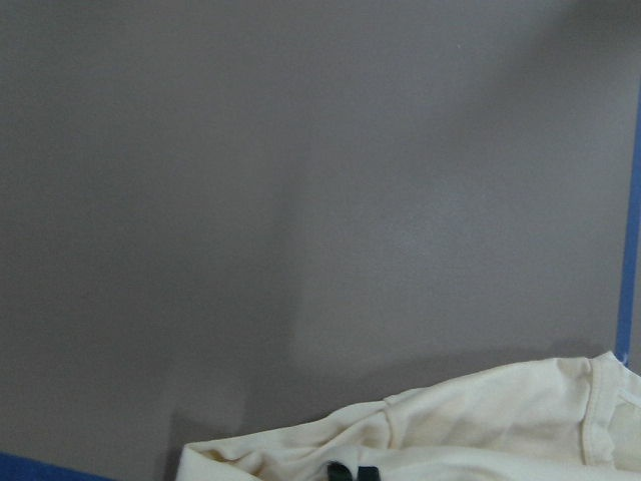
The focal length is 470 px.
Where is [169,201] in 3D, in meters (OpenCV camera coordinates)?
(-0.065, -0.018, 0.200)

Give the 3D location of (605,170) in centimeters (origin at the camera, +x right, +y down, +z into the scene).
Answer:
(17.2, -4.4, 28.1)

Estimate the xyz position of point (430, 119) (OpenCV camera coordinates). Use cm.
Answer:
(5.8, -6.6, 25.0)

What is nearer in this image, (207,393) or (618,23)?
(207,393)

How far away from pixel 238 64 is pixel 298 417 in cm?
16.4

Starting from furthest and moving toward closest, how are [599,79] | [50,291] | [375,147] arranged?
[599,79]
[375,147]
[50,291]

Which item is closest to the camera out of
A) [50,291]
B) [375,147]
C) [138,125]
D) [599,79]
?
[50,291]

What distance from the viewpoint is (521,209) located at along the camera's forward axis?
10.06 inches

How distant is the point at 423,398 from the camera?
0.21 metres

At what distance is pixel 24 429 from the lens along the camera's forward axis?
0.547ft

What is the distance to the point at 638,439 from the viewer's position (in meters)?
0.24

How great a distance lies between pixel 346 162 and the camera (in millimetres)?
229

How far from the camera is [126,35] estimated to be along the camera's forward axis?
0.21 meters

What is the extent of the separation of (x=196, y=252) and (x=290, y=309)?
0.156 ft

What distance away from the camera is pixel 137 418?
0.586 ft

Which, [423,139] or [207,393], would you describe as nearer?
[207,393]

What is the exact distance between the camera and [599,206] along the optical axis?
27.3 cm

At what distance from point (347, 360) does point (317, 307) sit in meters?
0.03

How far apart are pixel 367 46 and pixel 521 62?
0.10m

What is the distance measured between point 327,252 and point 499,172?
0.367ft

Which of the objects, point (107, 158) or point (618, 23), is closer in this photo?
point (107, 158)

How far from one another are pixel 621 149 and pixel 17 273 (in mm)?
330

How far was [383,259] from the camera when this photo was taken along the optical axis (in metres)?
0.22
